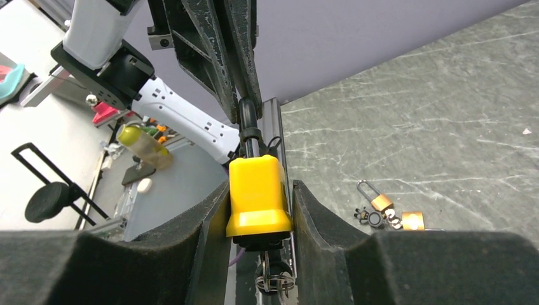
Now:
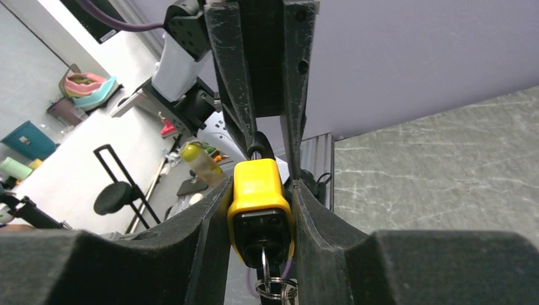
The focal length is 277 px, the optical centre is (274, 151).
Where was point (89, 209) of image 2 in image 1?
[20, 218]
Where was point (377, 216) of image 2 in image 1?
[328, 170]
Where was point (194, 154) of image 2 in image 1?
[133, 137]
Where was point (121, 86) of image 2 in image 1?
[34, 75]
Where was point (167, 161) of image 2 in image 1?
[107, 153]
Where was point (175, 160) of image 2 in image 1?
[117, 151]
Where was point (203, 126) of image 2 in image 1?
[137, 97]
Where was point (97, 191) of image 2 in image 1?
[27, 198]
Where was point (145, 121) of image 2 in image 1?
[72, 112]
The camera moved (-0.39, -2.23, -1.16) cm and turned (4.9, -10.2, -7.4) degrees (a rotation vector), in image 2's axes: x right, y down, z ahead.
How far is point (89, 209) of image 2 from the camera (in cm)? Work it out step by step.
In image 1: (20, 218)
Lens distortion: small
Corrected for the turn = (20, 218) rotated by (-4.9, 10.2, 7.4) degrees = (88, 206)
Shift in y = 206 - 209 = -3 px, too small to triangulate
Estimated depth ~ 231.2 cm
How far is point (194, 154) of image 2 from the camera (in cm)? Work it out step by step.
In image 1: (133, 137)
Lens distortion: small
Corrected for the turn = (133, 137) rotated by (-4.9, 10.2, 7.4) degrees = (192, 147)
Shift in y = 147 - 154 = -7 px, too small to triangulate
Estimated depth ~ 85.1 cm
